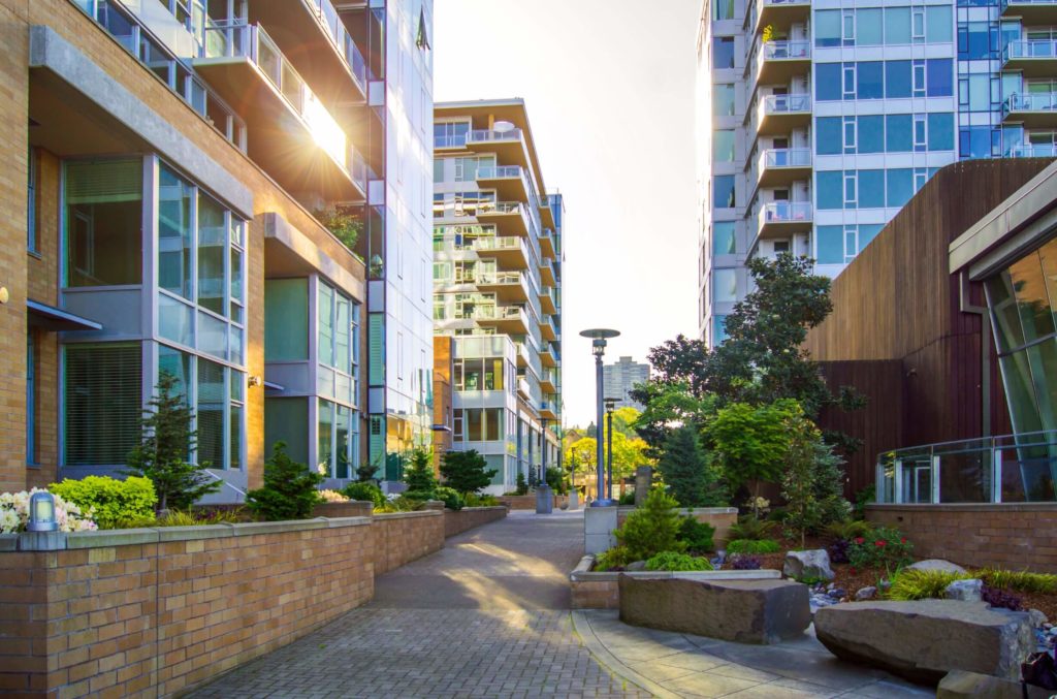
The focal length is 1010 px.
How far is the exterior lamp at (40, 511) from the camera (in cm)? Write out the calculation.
Edges: (42, 489), (42, 532)
True size ~ 30.6 cm
Apparent size = 532 - 489 = 43 px
Depth = focal length * true size / apparent size = 1010 * 30.6 / 43 = 718.7 cm
